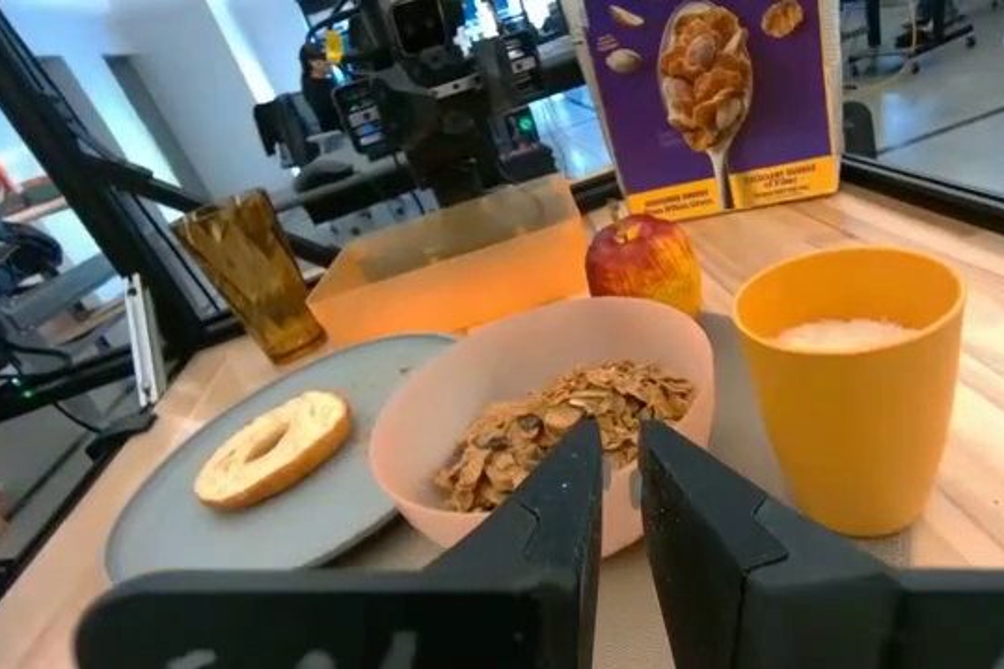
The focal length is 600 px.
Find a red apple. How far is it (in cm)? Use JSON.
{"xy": [639, 261], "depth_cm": 38.3}
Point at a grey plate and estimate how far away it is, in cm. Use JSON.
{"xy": [297, 530], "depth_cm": 35.7}
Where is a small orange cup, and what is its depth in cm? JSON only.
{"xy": [855, 403], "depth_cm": 20.2}
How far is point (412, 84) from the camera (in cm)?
49.0
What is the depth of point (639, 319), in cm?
33.8
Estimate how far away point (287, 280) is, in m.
0.588
